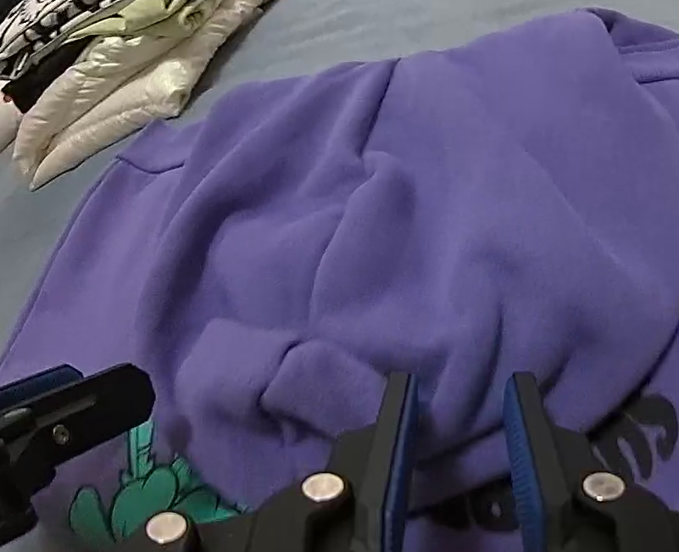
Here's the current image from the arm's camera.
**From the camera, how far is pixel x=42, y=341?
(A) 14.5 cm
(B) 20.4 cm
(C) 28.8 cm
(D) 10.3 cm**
(C) 28.8 cm

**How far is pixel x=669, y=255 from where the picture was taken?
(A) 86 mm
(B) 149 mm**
(B) 149 mm

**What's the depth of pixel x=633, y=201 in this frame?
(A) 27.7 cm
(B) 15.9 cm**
(B) 15.9 cm

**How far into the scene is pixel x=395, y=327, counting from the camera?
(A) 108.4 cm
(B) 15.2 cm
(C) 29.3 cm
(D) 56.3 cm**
(B) 15.2 cm

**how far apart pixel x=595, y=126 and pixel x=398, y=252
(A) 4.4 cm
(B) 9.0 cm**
(B) 9.0 cm

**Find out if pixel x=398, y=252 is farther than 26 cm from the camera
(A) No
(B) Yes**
(A) No

